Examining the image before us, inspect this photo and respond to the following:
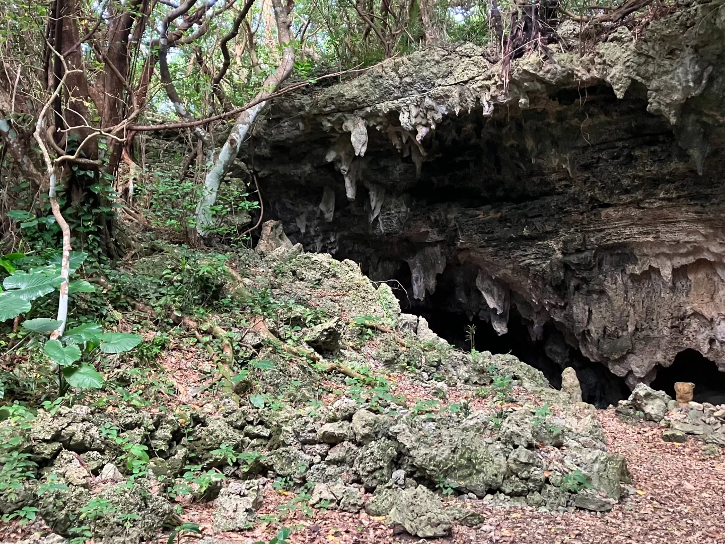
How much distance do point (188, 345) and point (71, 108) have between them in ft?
8.42

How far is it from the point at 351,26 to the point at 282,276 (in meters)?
4.67

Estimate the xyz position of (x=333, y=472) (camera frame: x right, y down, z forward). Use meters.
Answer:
(-0.19, 1.25, 3.17)

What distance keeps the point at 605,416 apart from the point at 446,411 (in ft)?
9.45

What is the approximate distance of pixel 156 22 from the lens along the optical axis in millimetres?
6666

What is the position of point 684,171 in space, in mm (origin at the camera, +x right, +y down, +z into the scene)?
(4653, -1462, 7594)

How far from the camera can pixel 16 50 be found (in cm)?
520

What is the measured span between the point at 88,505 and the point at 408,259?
8.97 metres

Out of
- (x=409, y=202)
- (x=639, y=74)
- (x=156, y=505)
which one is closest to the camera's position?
(x=156, y=505)

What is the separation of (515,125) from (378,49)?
2.53 metres

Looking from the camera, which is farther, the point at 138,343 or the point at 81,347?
the point at 81,347

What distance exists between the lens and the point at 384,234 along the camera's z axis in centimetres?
1038

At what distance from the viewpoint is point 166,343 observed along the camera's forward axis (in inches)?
170

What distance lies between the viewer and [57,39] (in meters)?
4.37

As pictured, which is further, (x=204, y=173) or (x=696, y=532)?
(x=204, y=173)

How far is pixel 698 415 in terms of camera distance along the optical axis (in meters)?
5.66

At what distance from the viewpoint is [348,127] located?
8177mm

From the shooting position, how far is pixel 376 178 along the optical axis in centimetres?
943

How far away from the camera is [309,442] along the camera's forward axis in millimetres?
3346

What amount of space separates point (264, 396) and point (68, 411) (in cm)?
131

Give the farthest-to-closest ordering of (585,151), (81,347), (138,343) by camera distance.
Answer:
(585,151) > (81,347) > (138,343)

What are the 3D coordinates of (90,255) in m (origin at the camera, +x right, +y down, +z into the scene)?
(-2.55, -0.16, 4.70)

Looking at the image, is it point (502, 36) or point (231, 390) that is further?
point (502, 36)
